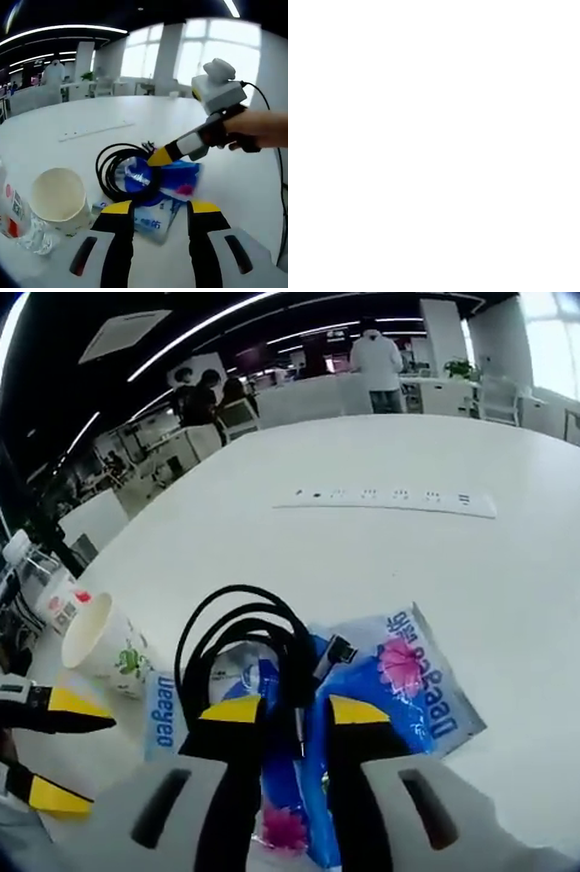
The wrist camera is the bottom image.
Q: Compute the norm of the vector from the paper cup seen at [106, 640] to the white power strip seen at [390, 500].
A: 324 millimetres
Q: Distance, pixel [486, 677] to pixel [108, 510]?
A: 2154 millimetres
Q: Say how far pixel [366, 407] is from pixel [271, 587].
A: 876 millimetres
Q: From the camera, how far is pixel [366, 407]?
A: 747 millimetres
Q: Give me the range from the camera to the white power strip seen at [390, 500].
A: 287 millimetres
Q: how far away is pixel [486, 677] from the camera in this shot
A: 123 millimetres
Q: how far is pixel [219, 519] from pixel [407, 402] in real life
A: 2847 millimetres
